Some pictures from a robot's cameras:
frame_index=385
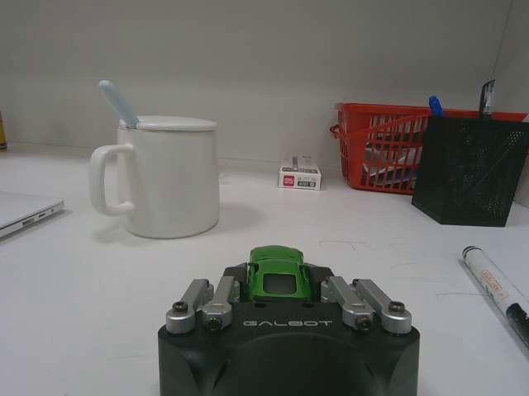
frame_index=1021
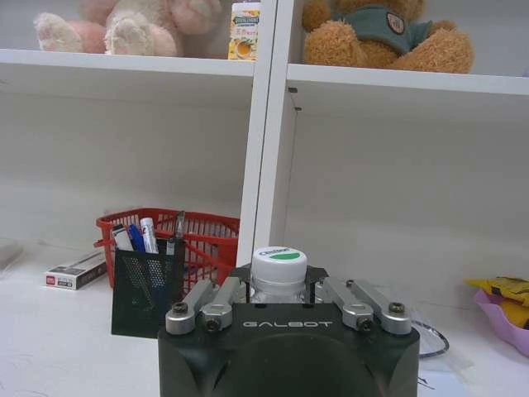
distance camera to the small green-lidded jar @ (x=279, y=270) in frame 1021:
7.1in
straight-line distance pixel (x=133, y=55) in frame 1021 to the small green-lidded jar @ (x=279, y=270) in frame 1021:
13.6in
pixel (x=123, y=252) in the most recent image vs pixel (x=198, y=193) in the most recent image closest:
Pixel (x=123, y=252) in the most recent image
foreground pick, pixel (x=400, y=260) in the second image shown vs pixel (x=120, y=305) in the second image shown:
Pixel (x=120, y=305) in the second image shown
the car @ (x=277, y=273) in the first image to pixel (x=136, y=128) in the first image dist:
6.1in
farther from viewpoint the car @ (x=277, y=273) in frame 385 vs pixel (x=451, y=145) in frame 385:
Pixel (x=451, y=145) in frame 385
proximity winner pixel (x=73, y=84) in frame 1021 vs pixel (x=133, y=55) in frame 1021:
Pixel (x=133, y=55) in frame 1021
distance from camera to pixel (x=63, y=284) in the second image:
19.9in
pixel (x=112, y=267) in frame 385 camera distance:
8.6in
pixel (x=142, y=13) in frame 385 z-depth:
23.0in
